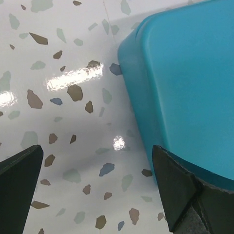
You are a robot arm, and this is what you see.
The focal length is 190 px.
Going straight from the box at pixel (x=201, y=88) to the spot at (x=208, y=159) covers 5.7 cm.
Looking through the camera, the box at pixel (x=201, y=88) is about 14.7 cm away.
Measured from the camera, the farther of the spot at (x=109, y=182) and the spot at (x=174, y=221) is the spot at (x=109, y=182).
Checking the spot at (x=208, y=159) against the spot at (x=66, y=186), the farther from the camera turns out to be the spot at (x=66, y=186).
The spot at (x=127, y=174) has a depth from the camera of 21.2 cm.
